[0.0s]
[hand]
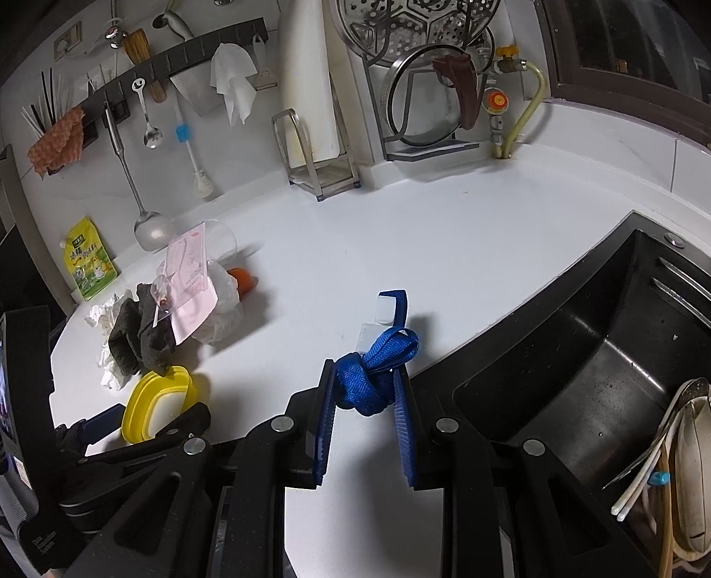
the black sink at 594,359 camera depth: 309 millimetres
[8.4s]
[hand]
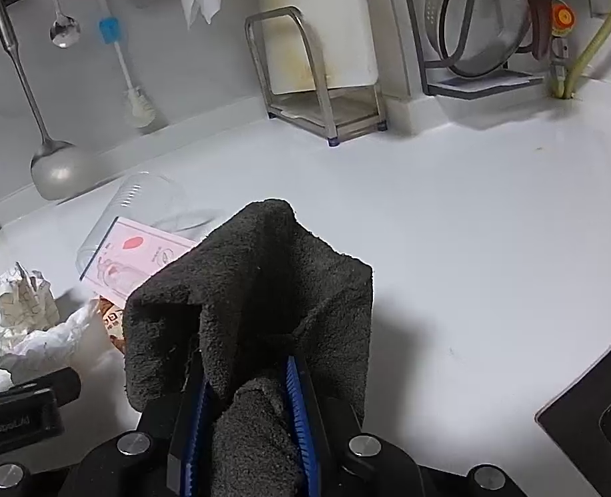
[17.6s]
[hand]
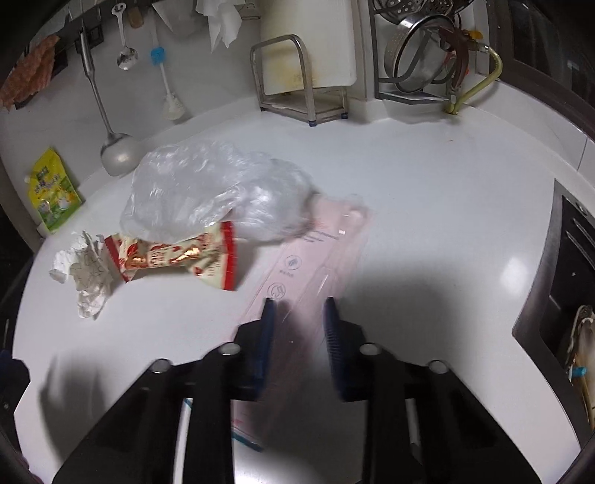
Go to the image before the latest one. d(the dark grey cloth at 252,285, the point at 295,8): 384 millimetres
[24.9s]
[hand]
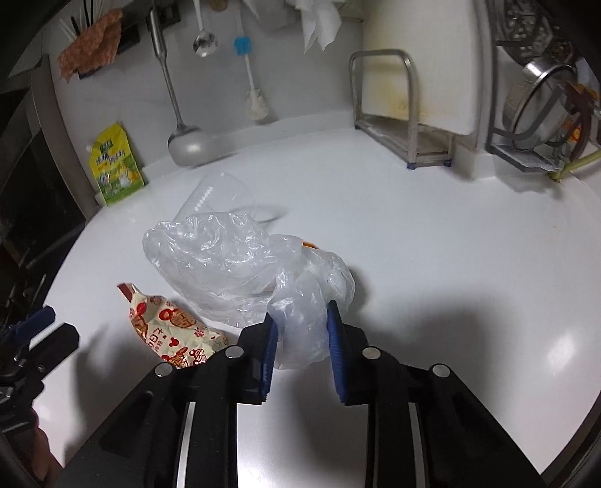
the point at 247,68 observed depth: 314 millimetres
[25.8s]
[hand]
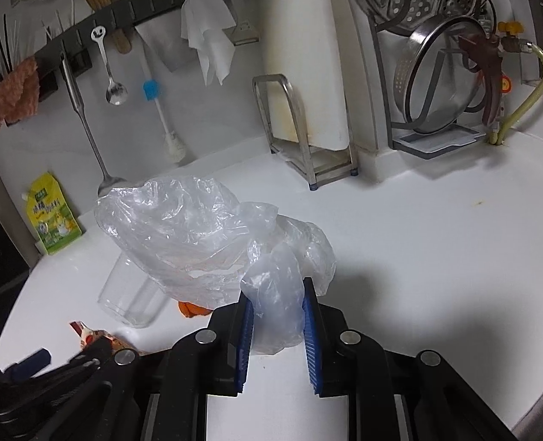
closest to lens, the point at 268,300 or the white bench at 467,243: The point at 268,300
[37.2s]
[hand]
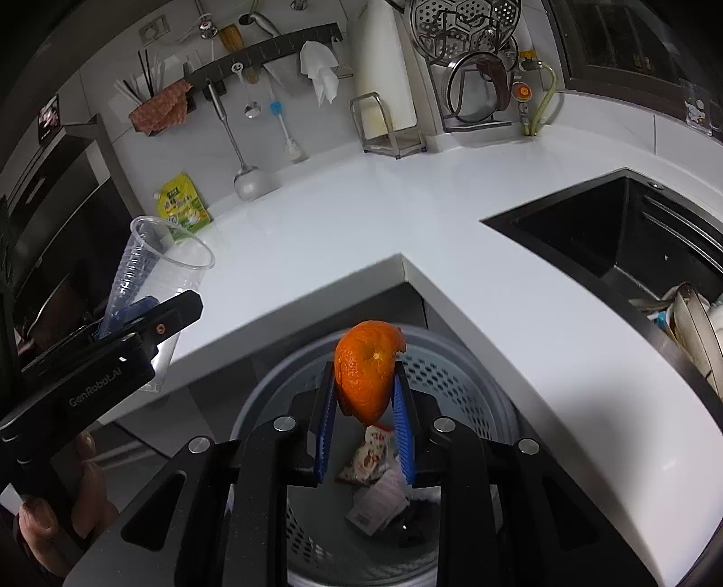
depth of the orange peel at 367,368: 105 millimetres
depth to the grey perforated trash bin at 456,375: 253 millimetres
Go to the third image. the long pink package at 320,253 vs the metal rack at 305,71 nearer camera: The long pink package
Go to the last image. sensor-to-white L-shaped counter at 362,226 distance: 334 millimetres
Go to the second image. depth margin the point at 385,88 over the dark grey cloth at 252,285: 318 millimetres
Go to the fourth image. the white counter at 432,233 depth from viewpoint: 191 millimetres
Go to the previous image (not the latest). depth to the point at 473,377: 116 millimetres
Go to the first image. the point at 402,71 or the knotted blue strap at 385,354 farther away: The point at 402,71
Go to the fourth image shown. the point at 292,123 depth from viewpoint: 415 millimetres
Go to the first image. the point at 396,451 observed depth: 129 millimetres
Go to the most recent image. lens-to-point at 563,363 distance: 132 millimetres
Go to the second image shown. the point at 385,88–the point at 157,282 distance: 417 millimetres
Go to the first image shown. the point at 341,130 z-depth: 364 millimetres
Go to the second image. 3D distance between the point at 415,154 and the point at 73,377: 367 millimetres
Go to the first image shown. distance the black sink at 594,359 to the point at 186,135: 860 millimetres
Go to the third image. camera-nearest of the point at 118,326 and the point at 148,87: The point at 118,326
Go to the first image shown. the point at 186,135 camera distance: 472 millimetres
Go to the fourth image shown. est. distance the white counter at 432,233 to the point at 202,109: 452 millimetres
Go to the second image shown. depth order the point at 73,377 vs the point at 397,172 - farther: The point at 397,172
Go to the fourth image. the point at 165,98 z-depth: 320 millimetres
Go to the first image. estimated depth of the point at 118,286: 458 millimetres
